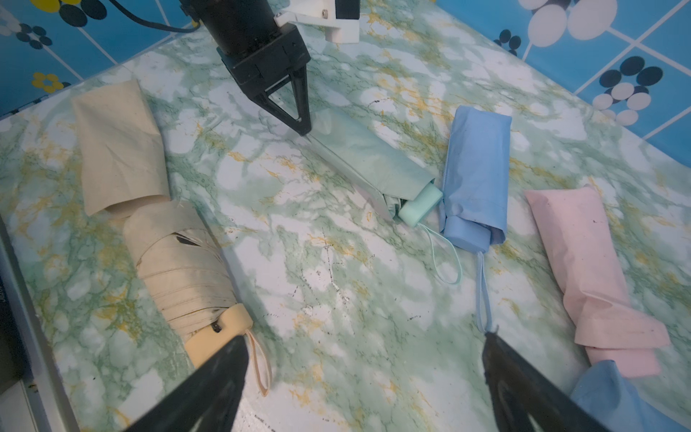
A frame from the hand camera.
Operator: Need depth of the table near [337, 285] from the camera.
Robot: about 26.6 centimeters
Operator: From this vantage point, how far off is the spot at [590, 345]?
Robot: about 23.4 centimeters
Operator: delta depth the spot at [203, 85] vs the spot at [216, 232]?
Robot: about 8.4 centimeters
